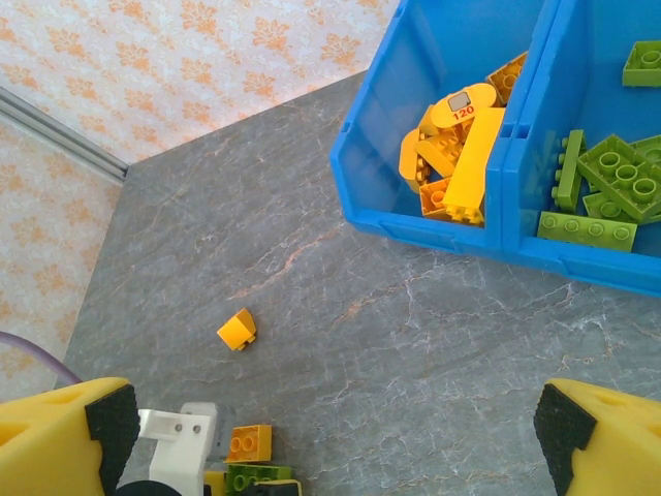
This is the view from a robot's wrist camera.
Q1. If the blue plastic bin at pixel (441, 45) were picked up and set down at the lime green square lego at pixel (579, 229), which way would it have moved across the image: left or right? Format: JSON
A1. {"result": "right"}

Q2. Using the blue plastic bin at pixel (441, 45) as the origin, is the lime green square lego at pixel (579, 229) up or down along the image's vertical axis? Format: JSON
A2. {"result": "down"}

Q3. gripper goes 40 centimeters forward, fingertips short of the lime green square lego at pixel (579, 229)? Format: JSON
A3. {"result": false}

